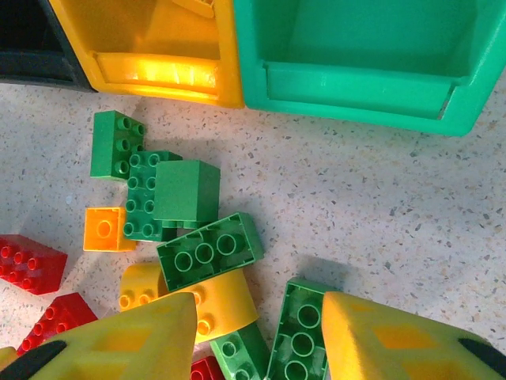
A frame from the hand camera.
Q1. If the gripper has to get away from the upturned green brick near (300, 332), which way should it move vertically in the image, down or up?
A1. up

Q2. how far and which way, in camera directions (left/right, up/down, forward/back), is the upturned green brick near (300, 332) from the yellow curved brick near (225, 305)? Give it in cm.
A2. right by 4 cm; down by 1 cm; back by 0 cm

